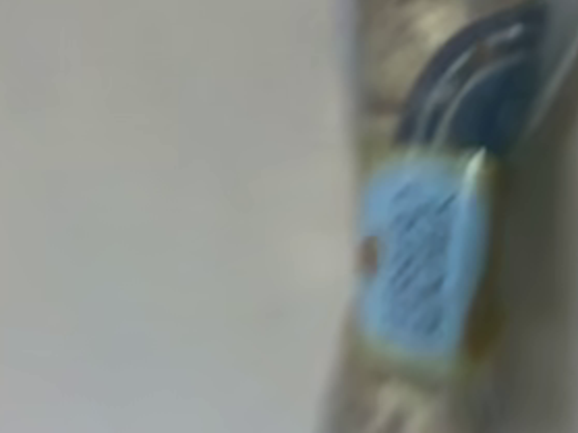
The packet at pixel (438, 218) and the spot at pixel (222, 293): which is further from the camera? spot at pixel (222, 293)
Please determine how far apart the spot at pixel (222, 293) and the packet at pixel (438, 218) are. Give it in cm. 7.3
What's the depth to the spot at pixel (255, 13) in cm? 26.5
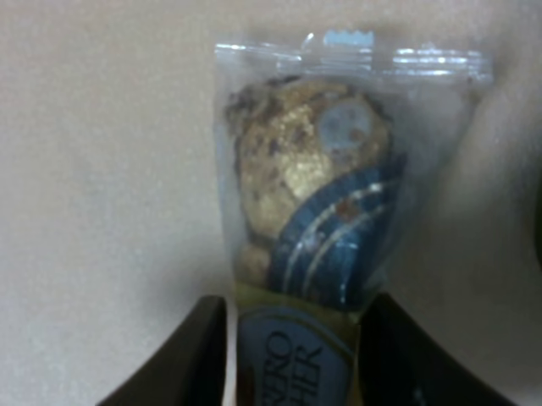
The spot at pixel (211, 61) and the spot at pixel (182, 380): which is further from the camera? spot at pixel (211, 61)
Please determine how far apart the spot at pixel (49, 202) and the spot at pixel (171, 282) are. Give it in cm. 4.1
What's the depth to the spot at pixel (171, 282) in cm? 14.7
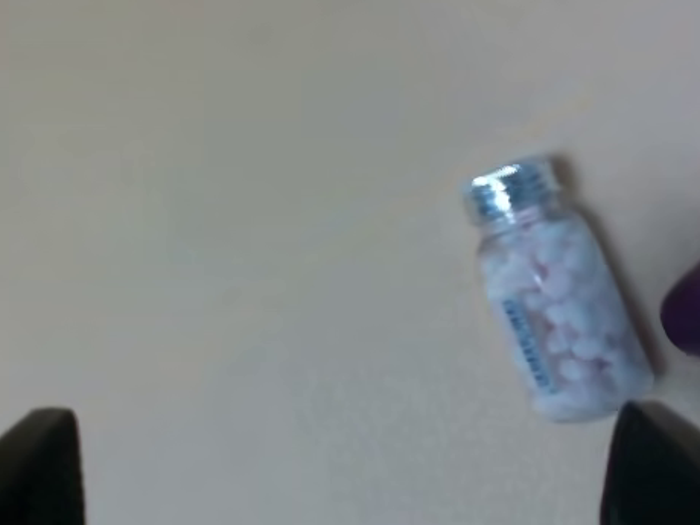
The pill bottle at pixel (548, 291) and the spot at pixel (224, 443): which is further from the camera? spot at pixel (224, 443)
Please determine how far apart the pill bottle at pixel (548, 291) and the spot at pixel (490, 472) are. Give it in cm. 7.1
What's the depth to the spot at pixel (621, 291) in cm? 31.3
